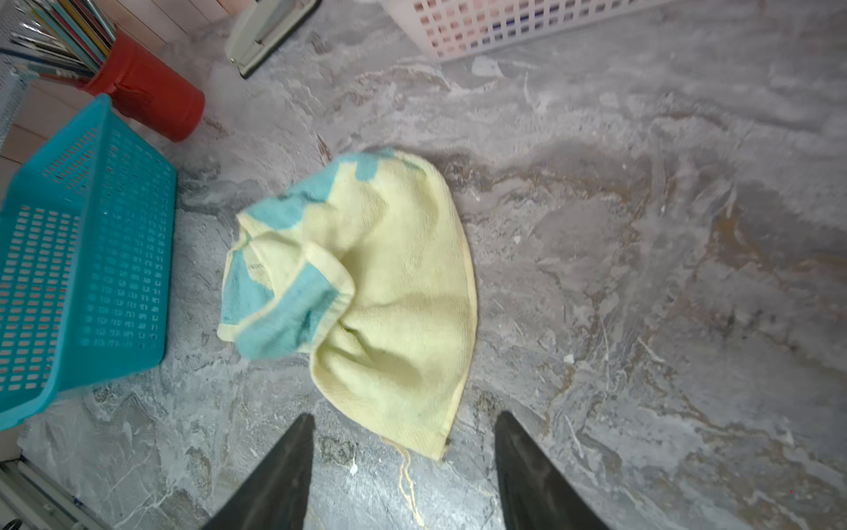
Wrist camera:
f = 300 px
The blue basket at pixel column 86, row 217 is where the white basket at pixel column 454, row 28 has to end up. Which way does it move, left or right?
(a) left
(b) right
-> (a) left
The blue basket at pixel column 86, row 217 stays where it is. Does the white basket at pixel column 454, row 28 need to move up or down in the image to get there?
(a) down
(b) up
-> (a) down
